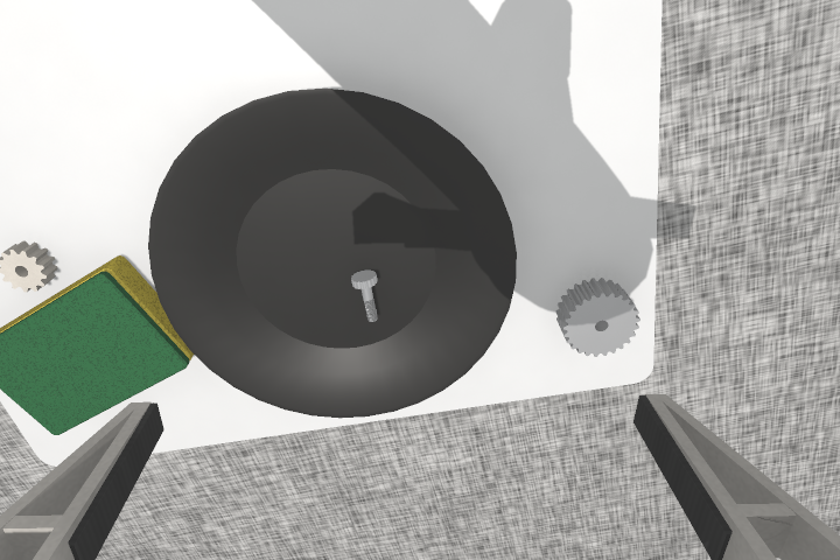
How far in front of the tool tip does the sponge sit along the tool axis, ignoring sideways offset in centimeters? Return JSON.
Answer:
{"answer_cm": 18.7}
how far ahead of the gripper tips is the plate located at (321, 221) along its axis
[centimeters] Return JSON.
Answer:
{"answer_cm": 20.5}
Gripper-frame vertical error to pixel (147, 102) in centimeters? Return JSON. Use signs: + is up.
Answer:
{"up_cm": 2.3}
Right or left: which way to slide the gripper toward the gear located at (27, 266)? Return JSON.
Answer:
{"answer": "left"}
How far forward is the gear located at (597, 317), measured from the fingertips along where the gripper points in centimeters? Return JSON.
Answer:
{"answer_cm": 19.0}
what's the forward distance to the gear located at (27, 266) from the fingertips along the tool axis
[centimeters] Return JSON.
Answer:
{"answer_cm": 20.1}
